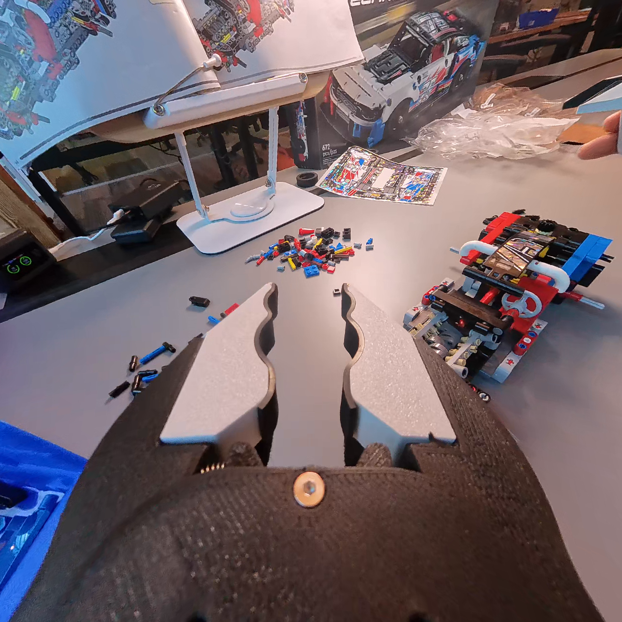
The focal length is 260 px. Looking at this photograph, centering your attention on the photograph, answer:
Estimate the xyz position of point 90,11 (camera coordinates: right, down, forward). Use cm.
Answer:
(-19.4, -26.3, 22.9)

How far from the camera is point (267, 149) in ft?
9.768

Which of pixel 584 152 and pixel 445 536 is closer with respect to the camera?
pixel 445 536

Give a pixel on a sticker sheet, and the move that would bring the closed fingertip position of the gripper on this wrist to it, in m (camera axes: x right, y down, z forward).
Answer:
[383,176], offset (0.138, -0.241, 0.344)

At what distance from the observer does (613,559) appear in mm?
132

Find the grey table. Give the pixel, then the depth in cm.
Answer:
[303, 387], 21.6 cm

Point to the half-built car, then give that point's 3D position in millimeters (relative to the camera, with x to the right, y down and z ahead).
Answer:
(515,296), at (142, -10, 181)

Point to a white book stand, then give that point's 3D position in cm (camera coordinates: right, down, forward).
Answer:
[242, 201], at (-12.1, -19.2, 45.9)

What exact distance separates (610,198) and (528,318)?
334 mm

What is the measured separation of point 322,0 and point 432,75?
29.2 cm

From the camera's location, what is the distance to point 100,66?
0.241 meters

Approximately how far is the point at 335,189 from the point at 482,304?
35.7 cm

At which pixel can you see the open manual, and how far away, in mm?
(101,50), 238 mm

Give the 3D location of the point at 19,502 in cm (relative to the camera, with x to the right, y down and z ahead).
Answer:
(-19.1, 12.6, 17.1)

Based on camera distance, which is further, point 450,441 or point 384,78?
point 384,78

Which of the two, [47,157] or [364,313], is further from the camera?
[47,157]

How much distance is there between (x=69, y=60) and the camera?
23.2 centimetres

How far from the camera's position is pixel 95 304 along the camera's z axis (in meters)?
0.322

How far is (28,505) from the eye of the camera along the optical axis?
17.1 cm

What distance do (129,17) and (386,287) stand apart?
0.354 m

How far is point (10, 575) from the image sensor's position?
0.496 feet

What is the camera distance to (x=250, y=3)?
297mm
